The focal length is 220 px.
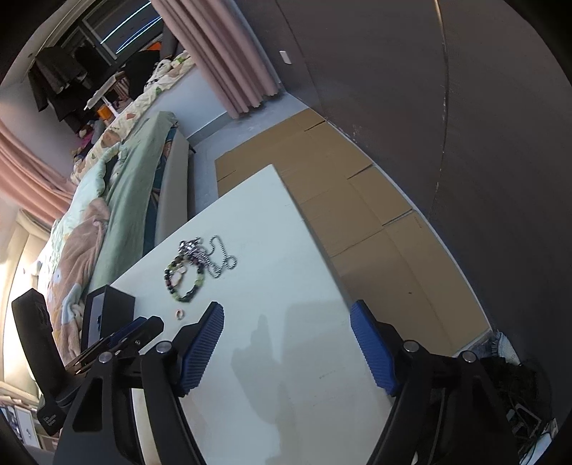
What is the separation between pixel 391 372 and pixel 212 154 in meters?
1.543

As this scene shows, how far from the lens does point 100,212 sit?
53.4cm

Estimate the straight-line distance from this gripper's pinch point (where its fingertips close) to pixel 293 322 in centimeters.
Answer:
6.1

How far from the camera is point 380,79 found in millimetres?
409

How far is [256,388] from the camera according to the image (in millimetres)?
167

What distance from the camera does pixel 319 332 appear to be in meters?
0.168

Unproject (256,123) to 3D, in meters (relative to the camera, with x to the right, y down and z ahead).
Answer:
(-0.203, -0.821, 1.321)

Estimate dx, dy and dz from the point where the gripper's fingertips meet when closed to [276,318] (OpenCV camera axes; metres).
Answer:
(-0.009, 0.030, 0.061)

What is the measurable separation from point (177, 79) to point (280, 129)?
89.6 cm

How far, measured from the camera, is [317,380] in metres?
0.150

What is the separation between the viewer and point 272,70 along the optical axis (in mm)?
1250

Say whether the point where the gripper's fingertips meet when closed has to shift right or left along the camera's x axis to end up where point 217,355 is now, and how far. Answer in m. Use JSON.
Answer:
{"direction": "left", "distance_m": 0.072}

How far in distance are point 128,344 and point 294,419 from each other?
0.505 feet

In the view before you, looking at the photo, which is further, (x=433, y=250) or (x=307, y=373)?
(x=433, y=250)

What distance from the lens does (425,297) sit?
0.516 metres

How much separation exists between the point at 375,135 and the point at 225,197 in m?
0.609

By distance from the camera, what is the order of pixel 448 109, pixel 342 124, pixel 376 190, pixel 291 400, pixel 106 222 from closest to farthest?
1. pixel 291 400
2. pixel 448 109
3. pixel 106 222
4. pixel 376 190
5. pixel 342 124

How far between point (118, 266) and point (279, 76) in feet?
5.190

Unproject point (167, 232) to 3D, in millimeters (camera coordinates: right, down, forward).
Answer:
(-436, -47, 726)

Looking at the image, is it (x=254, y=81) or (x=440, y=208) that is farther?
(x=254, y=81)

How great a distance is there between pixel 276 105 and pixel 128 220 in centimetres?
129.7

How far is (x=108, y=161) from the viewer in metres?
0.734

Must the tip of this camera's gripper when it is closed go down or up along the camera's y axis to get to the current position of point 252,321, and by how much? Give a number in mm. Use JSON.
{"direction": "down", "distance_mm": 36}

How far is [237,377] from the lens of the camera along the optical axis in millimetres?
178

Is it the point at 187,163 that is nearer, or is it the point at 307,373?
the point at 307,373

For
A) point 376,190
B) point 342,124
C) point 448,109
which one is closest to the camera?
point 448,109

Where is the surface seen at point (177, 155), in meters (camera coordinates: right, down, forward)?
(-0.646, -0.534, 1.116)
